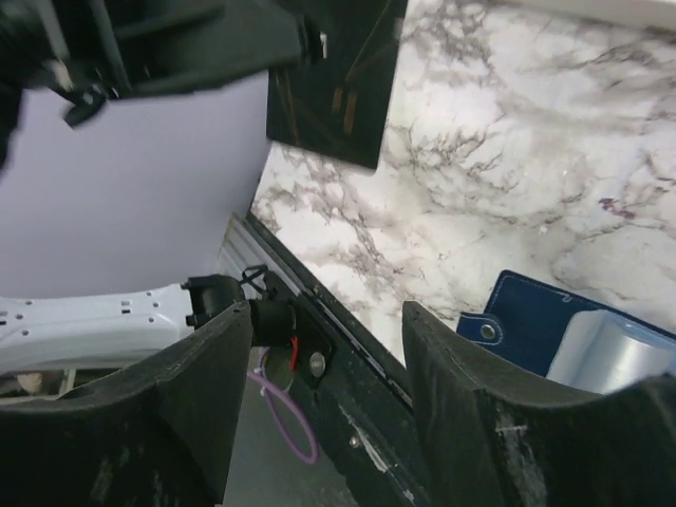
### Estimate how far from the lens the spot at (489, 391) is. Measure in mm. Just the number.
69

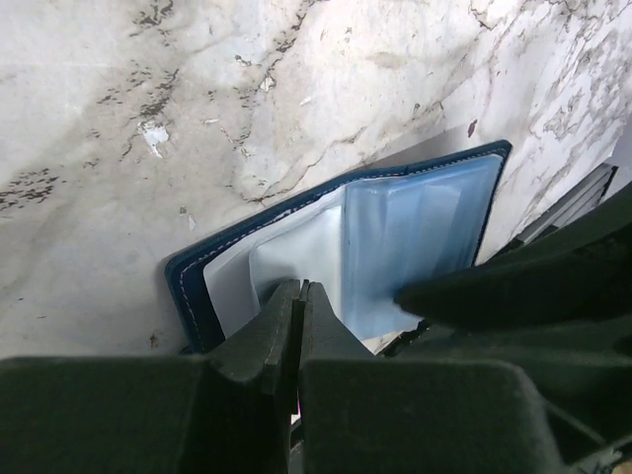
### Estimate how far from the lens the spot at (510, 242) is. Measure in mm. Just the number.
371

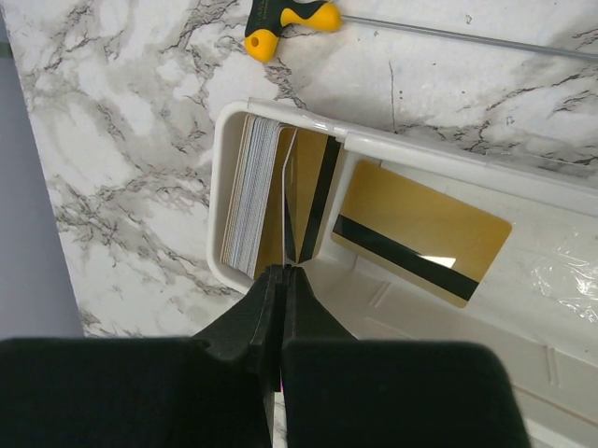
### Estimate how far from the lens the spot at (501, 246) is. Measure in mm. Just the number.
182

